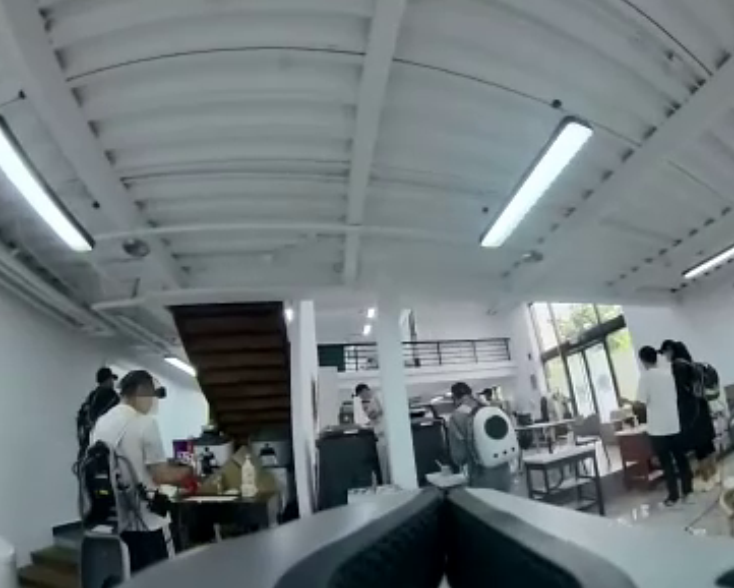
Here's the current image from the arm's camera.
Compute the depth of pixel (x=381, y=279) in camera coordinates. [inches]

~123.9 inches

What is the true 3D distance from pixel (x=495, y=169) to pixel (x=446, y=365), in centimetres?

~314.2 centimetres

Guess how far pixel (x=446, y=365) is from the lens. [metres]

~4.413 metres

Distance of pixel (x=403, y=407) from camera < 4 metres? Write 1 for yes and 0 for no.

1

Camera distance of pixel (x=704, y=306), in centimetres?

~294.7 centimetres

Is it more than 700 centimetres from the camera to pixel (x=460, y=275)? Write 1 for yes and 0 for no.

0

